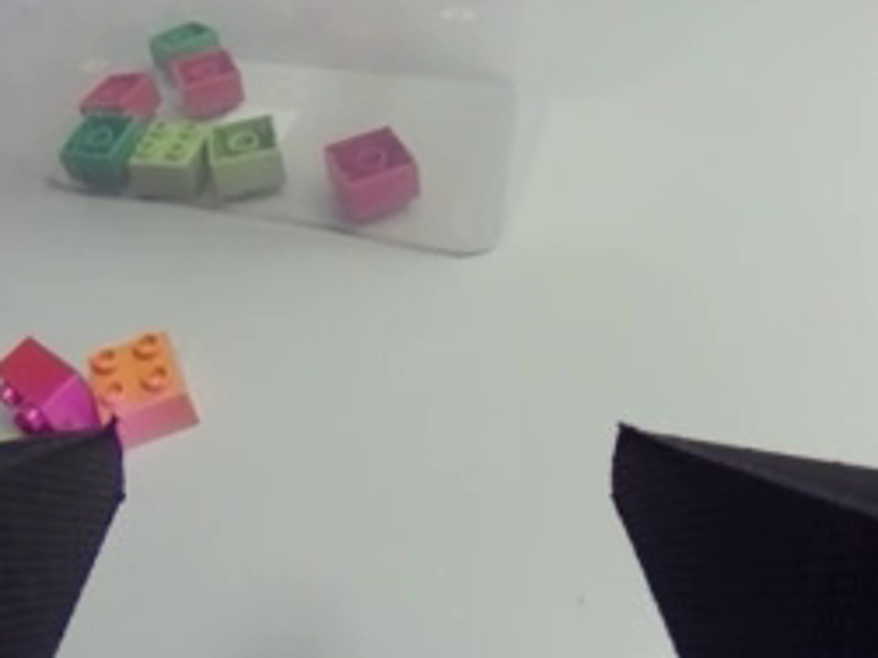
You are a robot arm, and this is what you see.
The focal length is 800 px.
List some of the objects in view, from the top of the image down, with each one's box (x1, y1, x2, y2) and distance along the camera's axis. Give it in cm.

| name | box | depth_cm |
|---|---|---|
| teal green toy block | [150, 21, 220, 77] | 28.6 |
| pink toy block | [171, 49, 245, 119] | 30.1 |
| pink toy block | [80, 70, 161, 119] | 31.7 |
| teal green toy block | [210, 116, 287, 200] | 32.6 |
| teal green toy block | [59, 116, 143, 192] | 35.6 |
| teal green toy block | [129, 122, 210, 200] | 34.4 |
| pink toy block | [325, 126, 420, 224] | 30.7 |
| orange toy block | [87, 332, 199, 448] | 26.0 |

